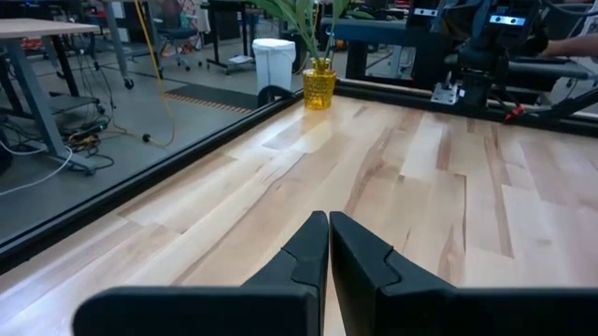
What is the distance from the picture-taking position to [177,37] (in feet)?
14.556

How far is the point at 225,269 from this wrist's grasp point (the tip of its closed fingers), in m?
0.191

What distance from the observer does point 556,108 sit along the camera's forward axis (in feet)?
1.901

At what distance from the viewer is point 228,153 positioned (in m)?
0.462

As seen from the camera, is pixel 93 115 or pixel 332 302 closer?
pixel 332 302

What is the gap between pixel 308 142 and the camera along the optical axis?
510 mm

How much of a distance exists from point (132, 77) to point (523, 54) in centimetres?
443.4

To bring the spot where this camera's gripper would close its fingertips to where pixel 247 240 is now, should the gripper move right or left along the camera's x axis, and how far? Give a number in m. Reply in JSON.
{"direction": "left", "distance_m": 0.064}

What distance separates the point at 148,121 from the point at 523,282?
298.8 centimetres

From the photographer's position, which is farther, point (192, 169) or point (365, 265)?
point (192, 169)

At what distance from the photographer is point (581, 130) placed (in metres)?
0.573

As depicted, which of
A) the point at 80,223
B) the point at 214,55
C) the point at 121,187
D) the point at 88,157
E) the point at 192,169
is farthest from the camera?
the point at 214,55

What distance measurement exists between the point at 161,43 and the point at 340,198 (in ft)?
15.414

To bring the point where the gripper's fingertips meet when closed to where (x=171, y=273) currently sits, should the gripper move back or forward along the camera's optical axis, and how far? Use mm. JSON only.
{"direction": "forward", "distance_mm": 153}

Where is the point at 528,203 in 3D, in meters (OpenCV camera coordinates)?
(0.284, 0.040, 0.376)

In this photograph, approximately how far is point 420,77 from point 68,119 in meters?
3.031

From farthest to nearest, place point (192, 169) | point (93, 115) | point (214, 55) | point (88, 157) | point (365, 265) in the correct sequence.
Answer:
point (214, 55)
point (93, 115)
point (88, 157)
point (192, 169)
point (365, 265)

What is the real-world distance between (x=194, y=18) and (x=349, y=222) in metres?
5.646

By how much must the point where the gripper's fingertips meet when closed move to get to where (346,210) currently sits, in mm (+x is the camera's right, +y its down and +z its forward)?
(41, 27, 241)

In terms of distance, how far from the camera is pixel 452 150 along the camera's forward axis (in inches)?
19.66

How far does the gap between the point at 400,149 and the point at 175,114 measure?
283.5 centimetres

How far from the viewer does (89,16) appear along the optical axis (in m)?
3.576

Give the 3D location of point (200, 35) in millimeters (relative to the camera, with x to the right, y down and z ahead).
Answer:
(-1740, -2322, 5173)

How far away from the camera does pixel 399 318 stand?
0.049m

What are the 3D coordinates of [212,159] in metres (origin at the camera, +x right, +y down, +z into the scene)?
(-0.131, -0.017, 0.446)

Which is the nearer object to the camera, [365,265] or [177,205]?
[365,265]

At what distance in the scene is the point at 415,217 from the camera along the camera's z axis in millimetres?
344
